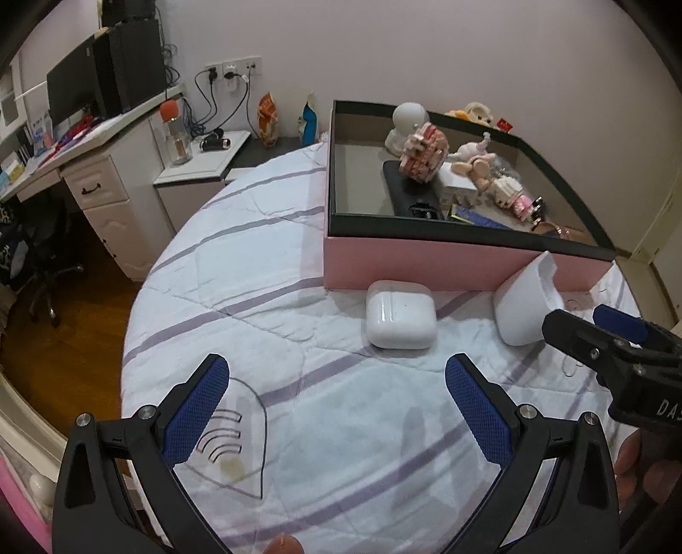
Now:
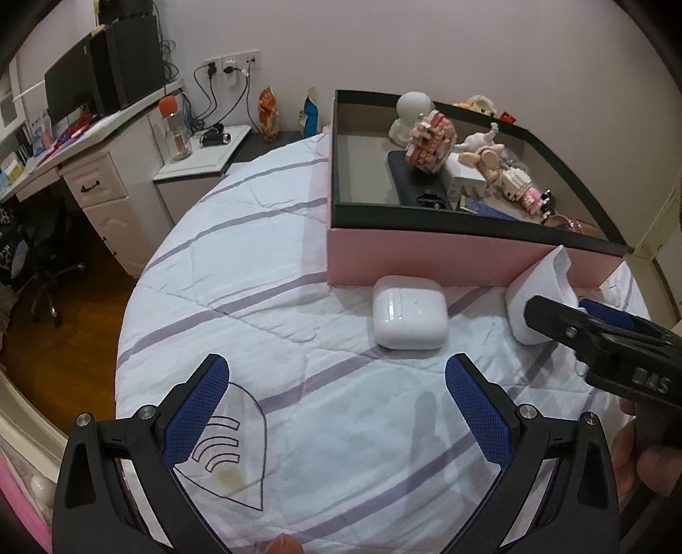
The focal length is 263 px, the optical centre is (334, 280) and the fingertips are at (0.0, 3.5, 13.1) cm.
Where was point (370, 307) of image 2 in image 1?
[364, 309]
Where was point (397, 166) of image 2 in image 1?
[392, 175]
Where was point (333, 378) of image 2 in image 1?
[329, 375]
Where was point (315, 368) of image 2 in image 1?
[312, 365]
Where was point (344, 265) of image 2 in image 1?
[339, 271]
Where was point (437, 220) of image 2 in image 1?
[428, 229]
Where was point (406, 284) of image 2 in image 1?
[397, 288]
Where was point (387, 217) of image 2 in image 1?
[380, 226]
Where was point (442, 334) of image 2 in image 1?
[431, 334]
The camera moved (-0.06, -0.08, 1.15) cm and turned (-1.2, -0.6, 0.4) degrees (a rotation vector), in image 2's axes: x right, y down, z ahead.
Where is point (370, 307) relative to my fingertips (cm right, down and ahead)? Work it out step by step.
Match in image 1: (364, 309)
Lens distortion: small
Corrected for the turn = (364, 309) rotated by (1.2, 0.6, -0.4) degrees = (367, 303)
Parallax in y = 303 − 307 = -4 px, too small to triangulate
Depth by eye ≈ 15.0 cm
Right of the camera = (x − centre x) × depth ÷ focal length = (370 − 334) × 15.0 ÷ 263 = 2.1 cm
Down from the camera = (y − centre y) × depth ÷ focal length = (307 − 280) × 15.0 ÷ 263 = 1.5 cm
From the fingertips = (right, down, depth) − fingertips = (2.1, 1.5, 15.0) − (0.0, 3.5, 13.1) = (2.1, -2.0, 1.9) cm
Is that point where the fingertips would close? no
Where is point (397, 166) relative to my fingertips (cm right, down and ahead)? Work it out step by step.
Match in image 1: (392, 175)
Lens distortion: small
Corrected for the turn = (392, 175) rotated by (1.2, 0.6, -0.4) degrees = (395, 168)
Parallax in x = 395 − 397 = -2 px, too small to triangulate
Depth by eye ≈ 22.0 cm
Right of the camera ≈ 5.8 cm
Down from the camera ≈ -10.4 cm
From the fingertips = (right, down, depth) − fingertips = (5.8, -10.4, 22.0) − (0.0, 3.5, 13.1) = (5.8, -13.9, 8.9) cm
Is that point where the fingertips would close? no
